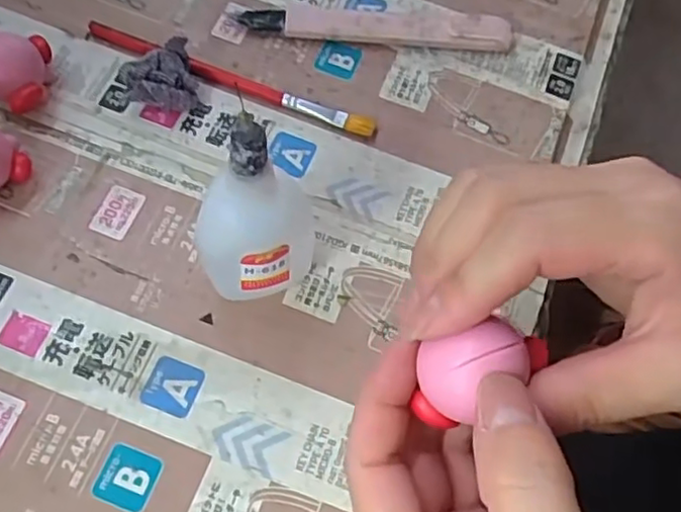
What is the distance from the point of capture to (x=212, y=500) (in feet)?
0.800

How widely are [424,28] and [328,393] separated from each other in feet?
0.611

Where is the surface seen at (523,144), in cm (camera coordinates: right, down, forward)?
(8.6, -5.3, 31.6)

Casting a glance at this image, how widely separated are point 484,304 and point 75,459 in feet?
0.555

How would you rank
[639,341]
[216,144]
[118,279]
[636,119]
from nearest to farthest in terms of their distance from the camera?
[639,341]
[118,279]
[216,144]
[636,119]

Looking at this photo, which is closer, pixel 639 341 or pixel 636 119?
pixel 639 341

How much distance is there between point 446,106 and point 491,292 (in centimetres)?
18.1

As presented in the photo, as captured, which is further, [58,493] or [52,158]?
[52,158]

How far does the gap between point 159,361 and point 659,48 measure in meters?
1.418

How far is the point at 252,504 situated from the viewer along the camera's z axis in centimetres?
24.4

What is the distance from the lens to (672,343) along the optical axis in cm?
16.8

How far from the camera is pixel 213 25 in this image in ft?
1.107

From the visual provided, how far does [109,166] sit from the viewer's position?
298 millimetres

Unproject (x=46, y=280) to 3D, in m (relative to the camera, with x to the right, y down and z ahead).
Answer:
(-0.120, 0.010, 0.274)

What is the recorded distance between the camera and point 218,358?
0.266 meters

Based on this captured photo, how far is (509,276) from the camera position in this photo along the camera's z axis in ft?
0.526

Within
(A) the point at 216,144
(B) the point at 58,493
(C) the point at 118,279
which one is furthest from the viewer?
(A) the point at 216,144

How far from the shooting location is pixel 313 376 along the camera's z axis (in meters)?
0.265

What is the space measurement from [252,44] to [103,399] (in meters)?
0.183

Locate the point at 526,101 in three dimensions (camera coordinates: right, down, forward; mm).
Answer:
(91, -75, 327)

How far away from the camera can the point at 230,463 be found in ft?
0.818

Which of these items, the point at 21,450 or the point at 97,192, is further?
the point at 97,192

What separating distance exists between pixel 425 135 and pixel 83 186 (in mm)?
157
